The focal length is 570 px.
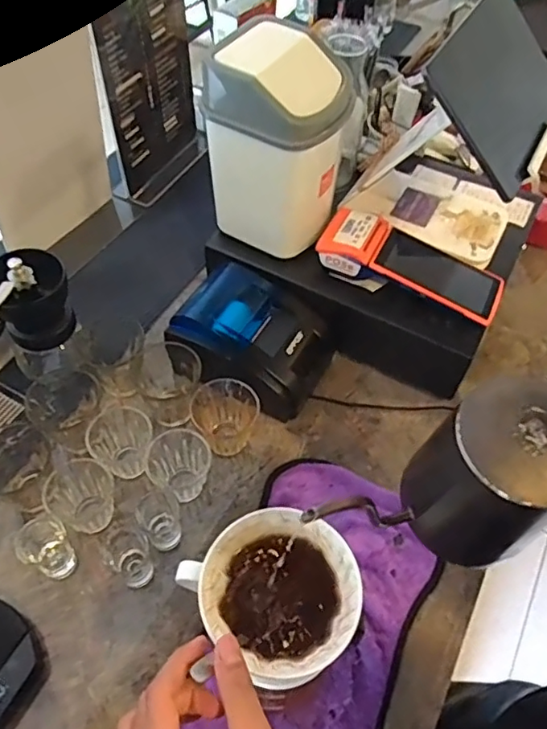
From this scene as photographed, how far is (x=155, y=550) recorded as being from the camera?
0.59 m

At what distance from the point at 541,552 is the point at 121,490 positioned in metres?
1.31

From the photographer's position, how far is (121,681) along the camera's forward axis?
20.66 inches

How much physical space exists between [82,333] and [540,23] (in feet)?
5.09

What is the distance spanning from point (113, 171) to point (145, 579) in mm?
611

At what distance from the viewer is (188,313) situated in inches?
25.54

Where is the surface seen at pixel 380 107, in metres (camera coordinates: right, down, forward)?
(0.167, -0.402, 0.881)

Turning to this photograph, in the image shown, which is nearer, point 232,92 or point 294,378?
point 232,92

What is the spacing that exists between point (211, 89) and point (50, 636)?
1.865 feet

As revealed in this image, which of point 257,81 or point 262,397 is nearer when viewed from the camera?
point 257,81

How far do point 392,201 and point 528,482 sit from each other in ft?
1.69

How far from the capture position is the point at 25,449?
631 millimetres

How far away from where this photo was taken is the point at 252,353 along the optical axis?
64.4 cm

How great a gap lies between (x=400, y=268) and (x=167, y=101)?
0.46 metres

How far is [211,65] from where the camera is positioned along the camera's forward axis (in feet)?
1.84

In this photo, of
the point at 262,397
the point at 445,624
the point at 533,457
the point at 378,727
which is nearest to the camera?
the point at 533,457

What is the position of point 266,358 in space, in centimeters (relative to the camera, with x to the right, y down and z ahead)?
(-0.8, -0.7, 64.6)

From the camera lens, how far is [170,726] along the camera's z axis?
1.056 ft

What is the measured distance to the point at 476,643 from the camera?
4.786 ft

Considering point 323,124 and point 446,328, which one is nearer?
point 323,124

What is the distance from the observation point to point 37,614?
0.56 metres

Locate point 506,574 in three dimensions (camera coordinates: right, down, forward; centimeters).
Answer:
(63.0, 56.7, 153.0)

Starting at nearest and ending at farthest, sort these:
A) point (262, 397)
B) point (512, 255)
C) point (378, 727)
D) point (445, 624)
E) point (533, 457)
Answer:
point (533, 457) → point (378, 727) → point (445, 624) → point (262, 397) → point (512, 255)
